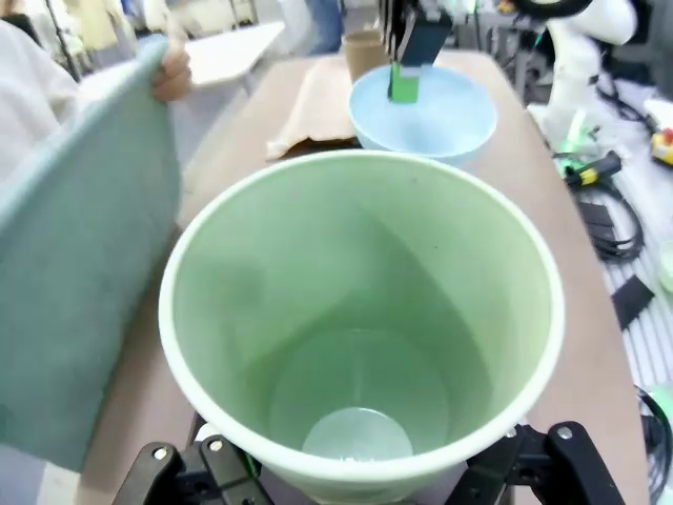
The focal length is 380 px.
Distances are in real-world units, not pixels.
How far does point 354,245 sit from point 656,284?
0.690 m

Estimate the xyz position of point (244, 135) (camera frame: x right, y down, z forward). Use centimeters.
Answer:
(-17.9, -24.1, 70.3)

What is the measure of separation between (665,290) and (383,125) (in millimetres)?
615

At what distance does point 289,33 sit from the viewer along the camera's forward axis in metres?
3.475

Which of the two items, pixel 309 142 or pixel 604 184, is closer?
pixel 309 142

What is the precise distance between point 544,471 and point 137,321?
47.5 cm

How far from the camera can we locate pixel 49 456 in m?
0.260

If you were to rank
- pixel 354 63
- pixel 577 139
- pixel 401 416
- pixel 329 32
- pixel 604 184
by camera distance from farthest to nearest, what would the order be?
1. pixel 329 32
2. pixel 577 139
3. pixel 604 184
4. pixel 354 63
5. pixel 401 416

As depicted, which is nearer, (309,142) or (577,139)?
(309,142)

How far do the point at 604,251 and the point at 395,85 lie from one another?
1.766ft

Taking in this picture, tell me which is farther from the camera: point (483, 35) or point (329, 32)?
point (329, 32)

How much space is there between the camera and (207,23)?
11.272 feet

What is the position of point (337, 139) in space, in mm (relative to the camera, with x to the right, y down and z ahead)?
(0, -194, 600)

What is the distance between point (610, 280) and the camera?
1.809ft

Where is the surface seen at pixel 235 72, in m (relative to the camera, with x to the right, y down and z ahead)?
(-0.309, -0.569, 1.041)

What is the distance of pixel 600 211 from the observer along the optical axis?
2.078 ft

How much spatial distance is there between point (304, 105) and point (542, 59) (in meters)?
2.766

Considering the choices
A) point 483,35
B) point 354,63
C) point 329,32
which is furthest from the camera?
point 329,32

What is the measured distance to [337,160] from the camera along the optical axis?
0.387 ft

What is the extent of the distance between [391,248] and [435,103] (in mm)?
213

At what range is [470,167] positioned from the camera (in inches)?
21.70

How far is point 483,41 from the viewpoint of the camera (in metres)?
1.928

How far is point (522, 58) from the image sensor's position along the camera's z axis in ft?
6.229
